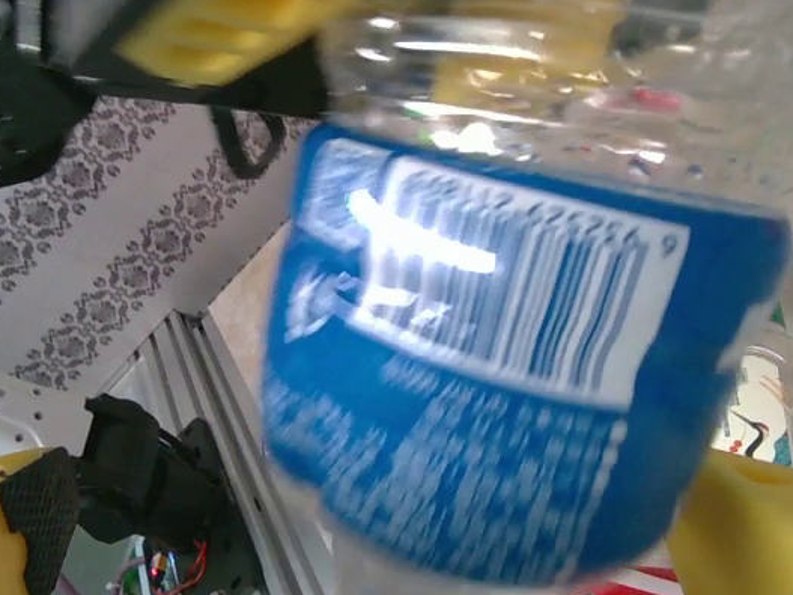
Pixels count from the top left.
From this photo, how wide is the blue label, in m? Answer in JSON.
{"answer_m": 0.052}
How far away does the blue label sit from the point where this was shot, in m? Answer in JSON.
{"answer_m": 0.058}
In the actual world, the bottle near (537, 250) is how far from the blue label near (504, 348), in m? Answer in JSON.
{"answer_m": 0.010}
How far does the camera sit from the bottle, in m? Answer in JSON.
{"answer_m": 0.056}
